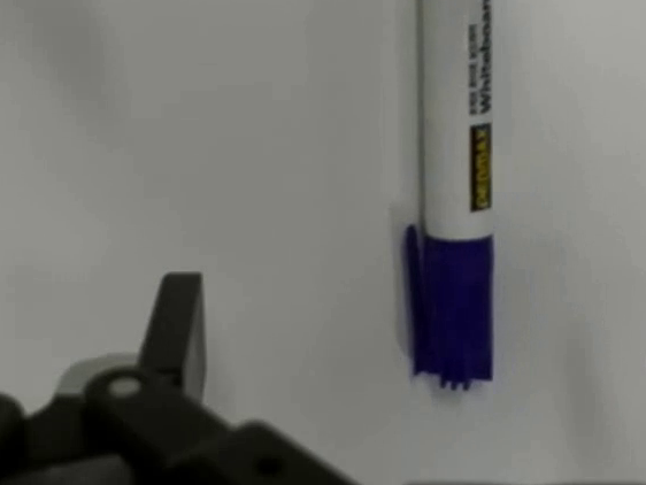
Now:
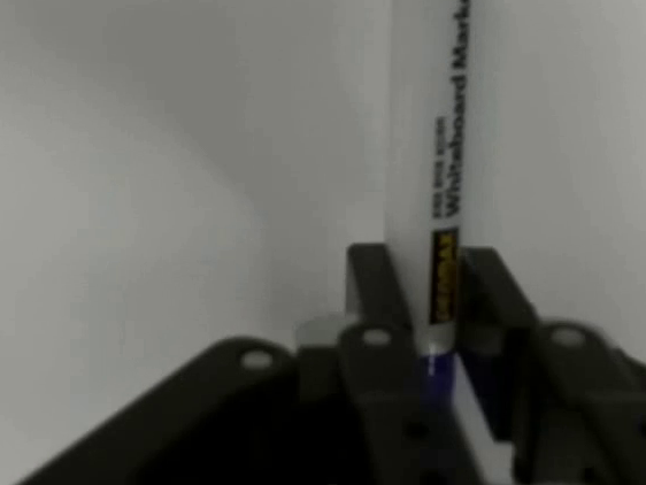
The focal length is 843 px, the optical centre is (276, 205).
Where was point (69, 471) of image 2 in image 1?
on the gripper
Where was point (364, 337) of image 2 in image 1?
on the gripper
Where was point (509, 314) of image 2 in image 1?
on the gripper
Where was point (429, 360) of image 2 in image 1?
on the gripper
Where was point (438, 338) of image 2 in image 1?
on the gripper
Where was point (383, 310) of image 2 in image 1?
on the gripper
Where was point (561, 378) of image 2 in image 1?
on the gripper
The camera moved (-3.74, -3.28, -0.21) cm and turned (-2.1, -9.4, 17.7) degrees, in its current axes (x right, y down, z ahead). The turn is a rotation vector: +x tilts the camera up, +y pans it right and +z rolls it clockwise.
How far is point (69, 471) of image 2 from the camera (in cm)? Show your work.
Match in image 1: it moves with the camera, so can't triangulate
Estimated depth ≈ 9.7 cm
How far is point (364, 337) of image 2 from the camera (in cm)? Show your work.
Match in image 1: it moves with the camera, so can't triangulate
Estimated depth ≈ 12.9 cm
